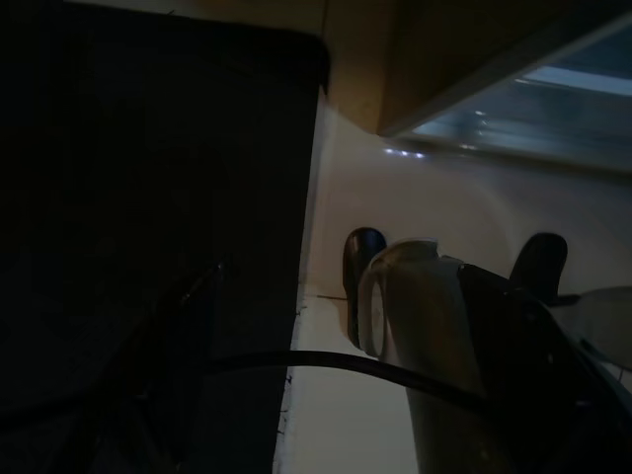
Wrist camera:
Along the camera's viewing axis, the spot at (240, 226) is 0.555 m out.
In camera coordinates, the spot at (518, 200) has a depth of 0.582 m.
Of the spot at (136, 344) and the spot at (377, 138), the one sitting further away is the spot at (377, 138).
Relative to the camera, the spot at (354, 170) sits at a depth of 0.570 m.
Along the camera's viewing axis, the spot at (435, 231) is 0.588 m out.
The camera is separated from the spot at (337, 28) by 0.531 m.
